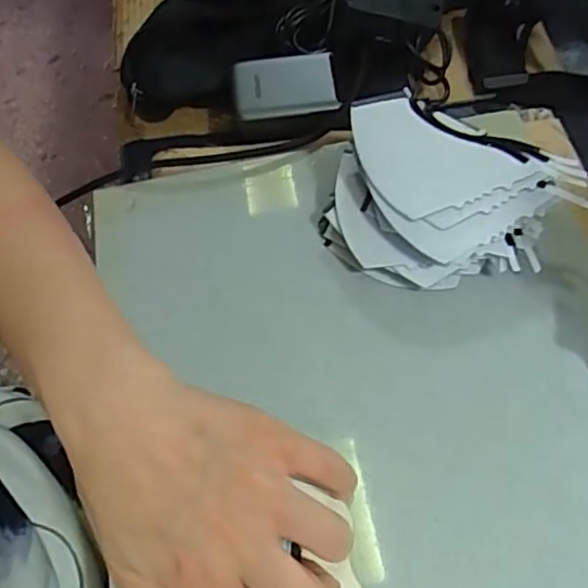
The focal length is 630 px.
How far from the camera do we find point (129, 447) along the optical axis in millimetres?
255

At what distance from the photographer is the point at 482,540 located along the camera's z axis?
11.73 inches

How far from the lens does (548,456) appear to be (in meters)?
0.310

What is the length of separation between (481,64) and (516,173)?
204mm

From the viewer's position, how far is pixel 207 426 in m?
0.263

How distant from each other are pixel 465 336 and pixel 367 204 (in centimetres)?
8.9

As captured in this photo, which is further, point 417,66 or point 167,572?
point 417,66

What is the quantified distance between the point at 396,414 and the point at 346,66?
0.270 meters

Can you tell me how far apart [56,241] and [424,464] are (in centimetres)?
21.0

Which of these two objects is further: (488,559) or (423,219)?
(423,219)

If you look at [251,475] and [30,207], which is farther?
[30,207]

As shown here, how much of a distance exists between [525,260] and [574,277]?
0.036m

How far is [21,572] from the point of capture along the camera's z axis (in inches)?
11.97

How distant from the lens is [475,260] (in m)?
0.347

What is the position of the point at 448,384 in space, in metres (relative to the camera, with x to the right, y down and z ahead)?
(0.079, 0.045, 0.328)

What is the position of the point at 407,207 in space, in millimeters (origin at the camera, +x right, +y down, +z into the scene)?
(59, -46, 327)

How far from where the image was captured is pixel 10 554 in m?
0.300

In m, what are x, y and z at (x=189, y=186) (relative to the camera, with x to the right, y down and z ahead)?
(-0.067, -0.070, 0.395)

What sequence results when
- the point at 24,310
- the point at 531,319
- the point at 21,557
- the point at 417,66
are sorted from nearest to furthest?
the point at 24,310, the point at 21,557, the point at 531,319, the point at 417,66

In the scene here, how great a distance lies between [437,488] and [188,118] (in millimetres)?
314

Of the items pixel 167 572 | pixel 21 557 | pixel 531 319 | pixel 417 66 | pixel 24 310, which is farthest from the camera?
pixel 417 66

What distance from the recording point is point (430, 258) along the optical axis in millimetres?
334

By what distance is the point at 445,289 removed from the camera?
13.90 inches
